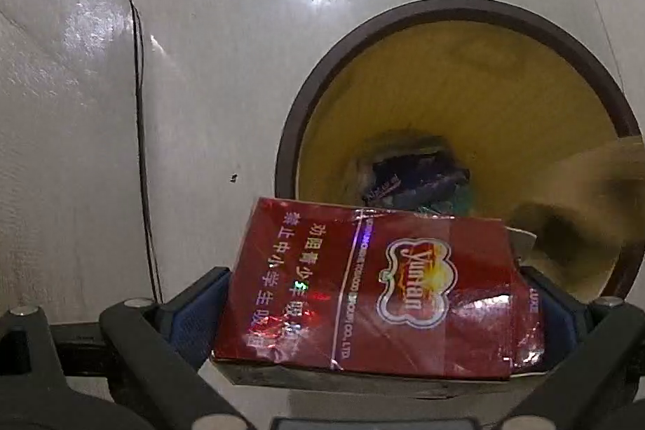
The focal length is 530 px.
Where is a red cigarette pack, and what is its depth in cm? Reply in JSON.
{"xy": [376, 292], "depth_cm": 12.6}
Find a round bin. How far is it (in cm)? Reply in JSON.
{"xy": [299, 126], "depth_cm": 30.4}
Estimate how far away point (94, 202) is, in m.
0.358
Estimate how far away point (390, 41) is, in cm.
34.2
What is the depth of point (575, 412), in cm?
6.3
